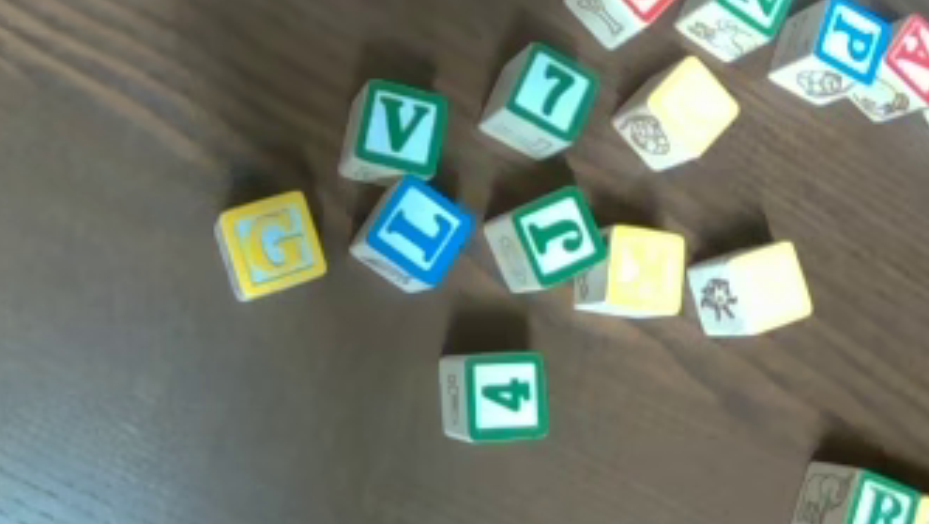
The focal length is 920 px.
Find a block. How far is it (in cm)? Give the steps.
Pixel: (271, 254)
Edges: (223, 261), (313, 231)
Apparent span = sqrt((313 - 223)^2 + (261 - 231)^2) = 95 px
Physical span: about 3.2 cm
Distance = focal length * physical span / apparent span = 920 * 3.2 / 95 = 31.0 cm
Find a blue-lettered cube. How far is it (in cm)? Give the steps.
Pixel: (415, 232)
Edges: (385, 278), (440, 196)
Apparent span = sqrt((440 - 385)^2 + (278 - 196)^2) = 99 px
Physical span: about 3.5 cm
Distance = focal length * physical span / apparent span = 920 * 3.5 / 99 = 32.5 cm
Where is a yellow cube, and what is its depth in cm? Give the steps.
Pixel: (679, 114)
Edges: (636, 153), (716, 82)
Apparent span = sqrt((716 - 636)^2 + (153 - 82)^2) = 107 px
Physical span: about 4.0 cm
Distance = focal length * physical span / apparent span = 920 * 4.0 / 107 = 34.4 cm
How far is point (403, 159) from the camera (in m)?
0.322
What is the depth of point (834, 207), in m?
0.397
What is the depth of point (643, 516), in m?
0.365
